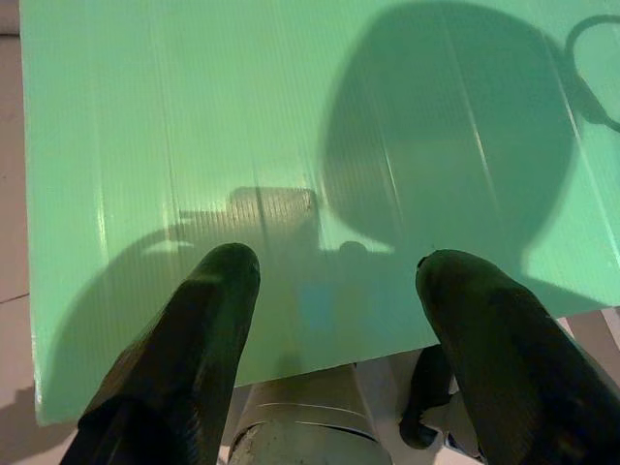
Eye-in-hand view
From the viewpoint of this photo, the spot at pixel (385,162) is 0.229 metres away.
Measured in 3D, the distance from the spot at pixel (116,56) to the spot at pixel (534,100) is 0.256 metres.
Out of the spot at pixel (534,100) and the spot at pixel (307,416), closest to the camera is the spot at pixel (307,416).
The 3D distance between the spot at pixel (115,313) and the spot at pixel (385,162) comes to 0.170 metres.
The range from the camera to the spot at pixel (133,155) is 0.220 metres.
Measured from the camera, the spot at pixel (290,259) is 0.214 metres away.
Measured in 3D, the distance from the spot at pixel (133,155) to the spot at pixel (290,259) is 0.106 metres.
